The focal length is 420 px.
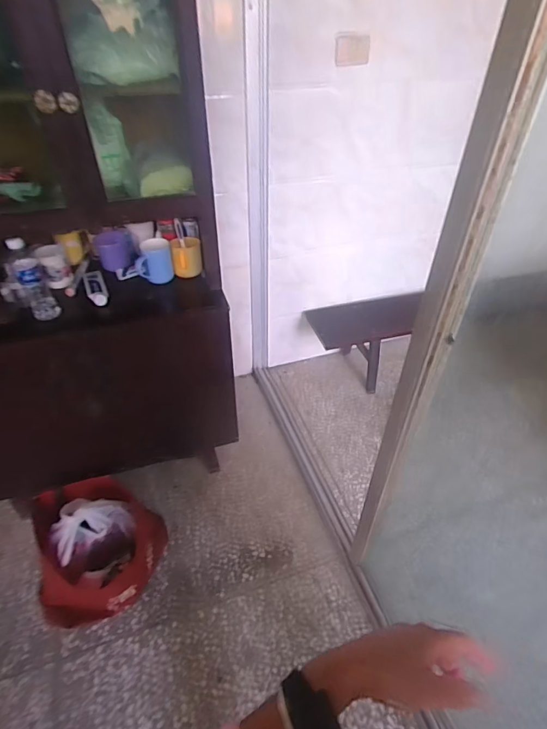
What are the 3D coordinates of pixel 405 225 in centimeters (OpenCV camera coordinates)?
(58.0, -60.9, 186.3)

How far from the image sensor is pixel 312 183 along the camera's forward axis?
1.688 meters

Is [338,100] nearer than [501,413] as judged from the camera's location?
Yes

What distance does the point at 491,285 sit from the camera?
201.5 cm

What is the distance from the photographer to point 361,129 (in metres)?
1.607

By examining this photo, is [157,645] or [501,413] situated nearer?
[157,645]

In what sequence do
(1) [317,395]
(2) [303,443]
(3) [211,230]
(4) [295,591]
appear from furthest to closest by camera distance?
(1) [317,395] > (2) [303,443] > (4) [295,591] > (3) [211,230]

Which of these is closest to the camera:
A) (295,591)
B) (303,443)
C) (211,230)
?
(211,230)

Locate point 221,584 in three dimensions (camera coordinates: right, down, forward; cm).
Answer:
(-16.5, 69.8, 134.7)

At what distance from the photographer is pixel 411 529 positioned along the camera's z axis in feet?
4.791

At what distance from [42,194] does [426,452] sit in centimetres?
163.7

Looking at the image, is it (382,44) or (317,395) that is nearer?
(382,44)

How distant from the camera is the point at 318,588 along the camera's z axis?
135.1 centimetres

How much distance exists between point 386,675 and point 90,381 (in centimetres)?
104.5

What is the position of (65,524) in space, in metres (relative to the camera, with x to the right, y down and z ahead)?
(-0.566, 0.436, 1.157)

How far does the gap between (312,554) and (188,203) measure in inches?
48.79

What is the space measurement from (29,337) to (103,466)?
564 mm

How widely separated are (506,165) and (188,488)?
141.6 centimetres

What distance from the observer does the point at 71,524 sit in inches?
45.57

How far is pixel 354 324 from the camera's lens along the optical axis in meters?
2.120

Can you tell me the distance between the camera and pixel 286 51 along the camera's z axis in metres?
1.383

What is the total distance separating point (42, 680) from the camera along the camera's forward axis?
43.91 inches

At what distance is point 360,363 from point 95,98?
1.549 meters
